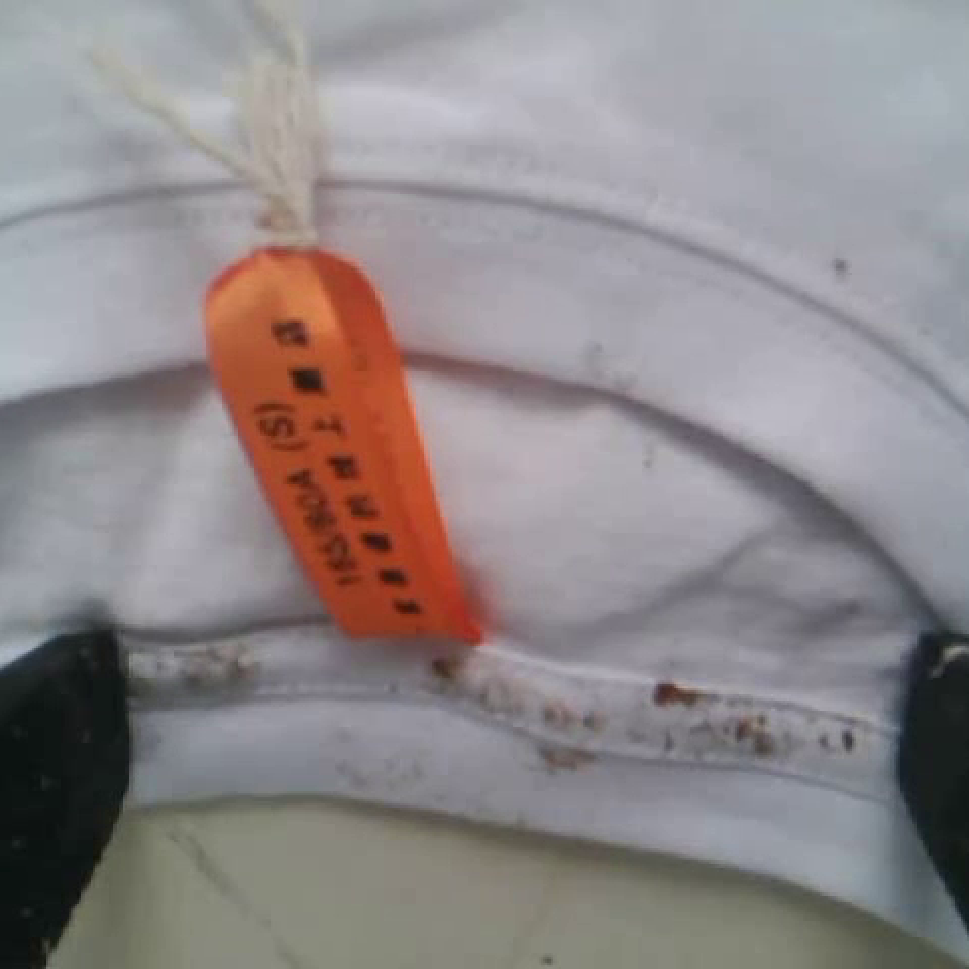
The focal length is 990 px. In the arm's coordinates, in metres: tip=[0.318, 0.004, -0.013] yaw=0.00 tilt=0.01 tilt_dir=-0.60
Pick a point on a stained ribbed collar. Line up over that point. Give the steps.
Stained ribbed collar: at (533, 709)
Where the gripper would land: (522, 693)
Gap right in the picture ≈ 0.002 m
Gap up in the picture ≈ -0.002 m
Picture right, in the arm's axes = (cos(yaw), sin(yaw)) = (cos(0.00), sin(0.00)) = (1.000, 0.000)
Picture up, in the arm's axes = (-sin(yaw), cos(yaw)) = (0.000, 1.000)
Move = gap right × picture right + gap up × picture up = 0.002 × (1.000, 0.000) + (-0.002) × (0.000, 1.000) = (0.002, -0.002) m
Target = tip + move = (0.318, 0.004) + (0.002, -0.002) = (0.320, 0.002) m
Distance to move = √(0.002² + (-0.002)²) = 0.003 m
Lined up before the move (within 0.02 m)? 0.003 < 0.02, so yes
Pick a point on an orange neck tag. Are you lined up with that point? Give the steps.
Orange neck tag: at (342, 443)
Where the gripper would land: (522, 693)
Gap right in the picture ≈ -0.018 m
Gap up in the picture ≈ 0.037 m
Picture right, in the arm's axes = (cos(yaw), sin(yaw)) = (cos(0.00), sin(0.00)) = (1.000, 0.000)
Picture up, in the arm's axes = (-sin(yaw), cos(yaw)) = (0.000, 1.000)
Move = gap right × picture right + gap up × picture up = -0.018 × (1.000, 0.000) + 0.037 × (0.000, 1.000) = (-0.018, 0.037) m
Target = tip + move = (0.318, 0.004) + (-0.018, 0.037) = (0.300, 0.041) m
Distance to move = √((-0.018)² + 0.037²) = 0.041 m
Lined up (within 0.02 m)? 0.041 ≥ 0.02, so no
